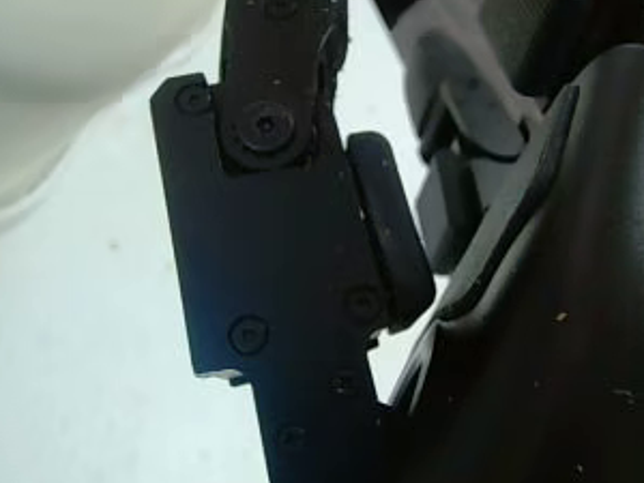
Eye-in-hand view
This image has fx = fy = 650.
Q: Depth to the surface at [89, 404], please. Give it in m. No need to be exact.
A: 0.28 metres
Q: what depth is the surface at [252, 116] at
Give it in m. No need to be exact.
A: 0.08 metres
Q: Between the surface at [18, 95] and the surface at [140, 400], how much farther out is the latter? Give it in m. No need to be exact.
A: 0.18 metres
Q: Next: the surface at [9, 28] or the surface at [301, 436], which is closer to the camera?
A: The surface at [301, 436]
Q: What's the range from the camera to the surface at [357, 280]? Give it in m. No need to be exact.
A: 0.07 metres
